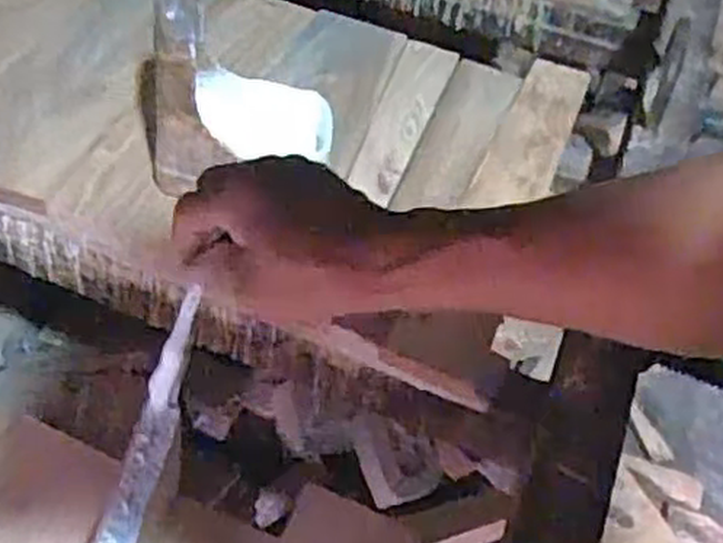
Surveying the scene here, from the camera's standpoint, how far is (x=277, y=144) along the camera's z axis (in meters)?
0.851

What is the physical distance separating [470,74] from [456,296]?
24.33 inches

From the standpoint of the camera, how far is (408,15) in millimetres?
1222

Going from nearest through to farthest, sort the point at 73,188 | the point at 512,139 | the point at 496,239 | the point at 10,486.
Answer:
1. the point at 496,239
2. the point at 10,486
3. the point at 73,188
4. the point at 512,139

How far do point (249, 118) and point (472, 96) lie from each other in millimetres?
275

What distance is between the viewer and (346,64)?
98.6cm

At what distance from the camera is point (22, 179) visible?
2.599ft

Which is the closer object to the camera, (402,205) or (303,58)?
(402,205)

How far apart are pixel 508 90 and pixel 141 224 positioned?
1.435 feet

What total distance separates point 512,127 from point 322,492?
46.6 cm

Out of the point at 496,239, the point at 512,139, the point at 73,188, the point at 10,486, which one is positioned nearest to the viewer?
the point at 496,239

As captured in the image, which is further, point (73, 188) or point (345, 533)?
point (73, 188)

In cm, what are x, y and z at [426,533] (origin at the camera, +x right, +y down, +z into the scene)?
(4.4, 18.2, 64.1)

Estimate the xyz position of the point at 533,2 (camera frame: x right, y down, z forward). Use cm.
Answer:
(22.4, -35.6, 123.2)

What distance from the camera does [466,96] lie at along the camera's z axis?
0.987 metres

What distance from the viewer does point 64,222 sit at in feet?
2.586

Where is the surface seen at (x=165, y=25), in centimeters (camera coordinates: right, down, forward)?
(-14.9, -18.7, 67.9)

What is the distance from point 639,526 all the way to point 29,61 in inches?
44.81

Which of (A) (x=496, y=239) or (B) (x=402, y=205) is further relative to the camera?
(B) (x=402, y=205)

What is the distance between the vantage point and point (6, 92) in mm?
896

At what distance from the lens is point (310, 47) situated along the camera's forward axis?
0.992 meters

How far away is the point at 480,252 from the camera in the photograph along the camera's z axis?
1.434 ft

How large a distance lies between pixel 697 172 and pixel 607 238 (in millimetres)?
47
